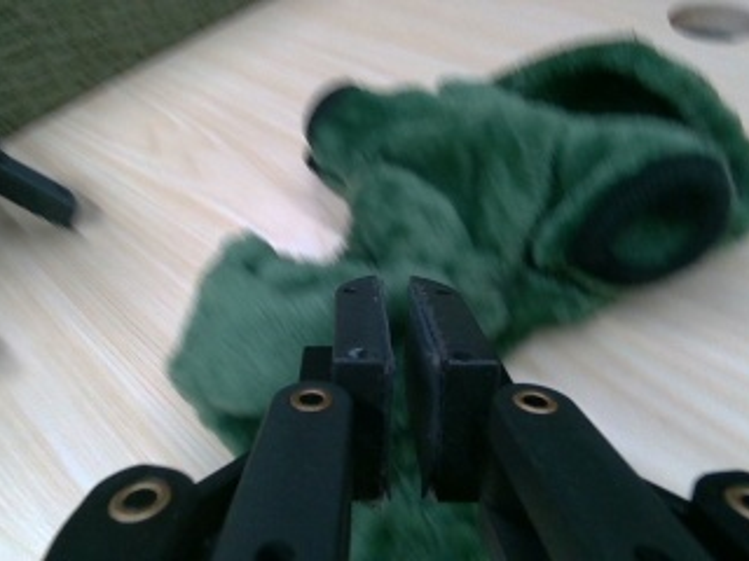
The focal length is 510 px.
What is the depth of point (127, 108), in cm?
32.7
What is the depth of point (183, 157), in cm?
28.7
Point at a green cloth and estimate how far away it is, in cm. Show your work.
Position in the image: (544, 183)
Edges: (197, 304), (723, 107)
Apparent size = √((723 - 197)² + (304 - 107)²) = 562 px
True size ≈ 20.4 cm
Depth = focal length · true size / apparent size = 510 · 20.4 / 562 = 18.5 cm
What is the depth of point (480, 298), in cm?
16.7
